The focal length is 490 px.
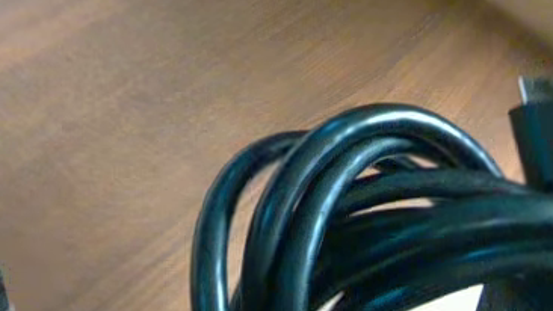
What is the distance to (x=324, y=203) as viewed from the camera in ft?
0.315

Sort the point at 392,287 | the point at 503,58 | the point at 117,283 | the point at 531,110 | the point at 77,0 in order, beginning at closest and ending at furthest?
the point at 392,287 < the point at 531,110 < the point at 117,283 < the point at 77,0 < the point at 503,58

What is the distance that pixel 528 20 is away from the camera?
791 mm

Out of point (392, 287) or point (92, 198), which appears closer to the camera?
point (392, 287)

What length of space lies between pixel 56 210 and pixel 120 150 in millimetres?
82

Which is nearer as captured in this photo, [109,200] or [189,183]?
[109,200]

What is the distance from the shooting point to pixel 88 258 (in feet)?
1.359

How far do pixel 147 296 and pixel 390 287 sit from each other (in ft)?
1.164

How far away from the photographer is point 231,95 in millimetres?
547

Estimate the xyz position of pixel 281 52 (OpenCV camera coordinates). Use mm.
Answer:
(6, -129, 604)

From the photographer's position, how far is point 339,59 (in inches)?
24.71

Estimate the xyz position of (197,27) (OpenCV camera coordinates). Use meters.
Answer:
(-0.097, -0.155, 0.584)

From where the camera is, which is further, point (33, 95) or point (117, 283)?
point (33, 95)

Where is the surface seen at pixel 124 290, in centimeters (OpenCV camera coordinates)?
(-12.7, 11.2, 41.1)

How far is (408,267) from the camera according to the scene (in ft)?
0.317

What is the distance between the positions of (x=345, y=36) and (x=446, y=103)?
157 millimetres

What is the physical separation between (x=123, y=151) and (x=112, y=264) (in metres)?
0.112

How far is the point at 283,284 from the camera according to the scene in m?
0.090

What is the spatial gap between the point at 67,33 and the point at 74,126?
0.404 feet

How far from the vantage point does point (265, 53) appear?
1.957 ft

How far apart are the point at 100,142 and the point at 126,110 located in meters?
0.046

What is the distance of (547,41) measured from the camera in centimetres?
79.0

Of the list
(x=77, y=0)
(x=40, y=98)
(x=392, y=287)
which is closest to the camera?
(x=392, y=287)
